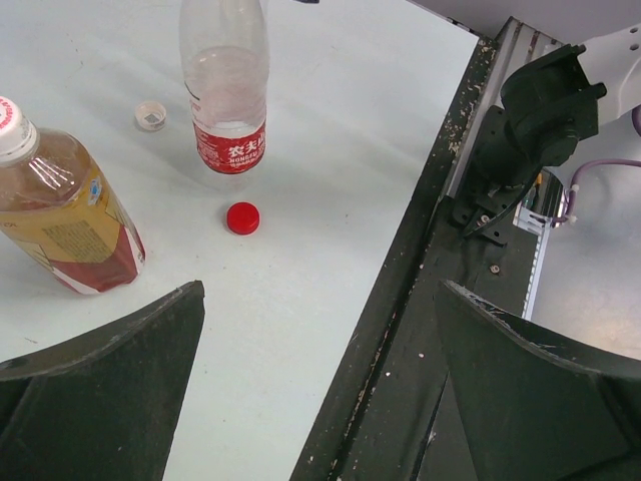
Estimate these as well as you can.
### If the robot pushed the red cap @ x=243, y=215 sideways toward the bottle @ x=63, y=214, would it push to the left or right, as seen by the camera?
left

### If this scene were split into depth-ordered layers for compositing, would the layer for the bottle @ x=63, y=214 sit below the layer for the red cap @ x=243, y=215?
no

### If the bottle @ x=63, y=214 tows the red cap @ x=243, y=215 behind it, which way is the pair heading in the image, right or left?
left

